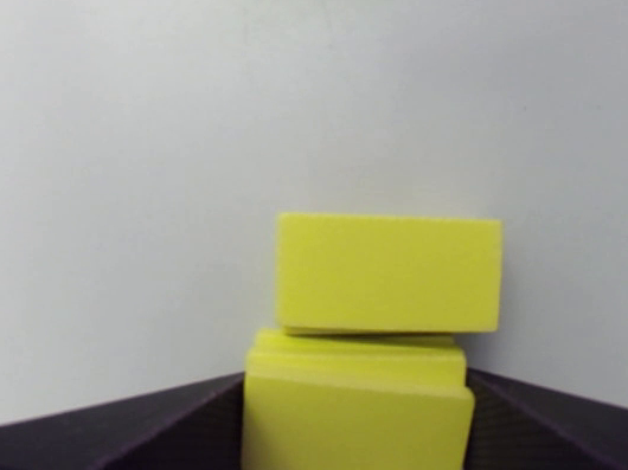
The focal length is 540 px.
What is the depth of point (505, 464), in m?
0.092
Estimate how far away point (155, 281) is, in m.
0.116
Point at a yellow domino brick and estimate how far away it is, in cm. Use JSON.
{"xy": [377, 272], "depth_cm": 10.4}
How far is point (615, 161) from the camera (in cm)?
11.2
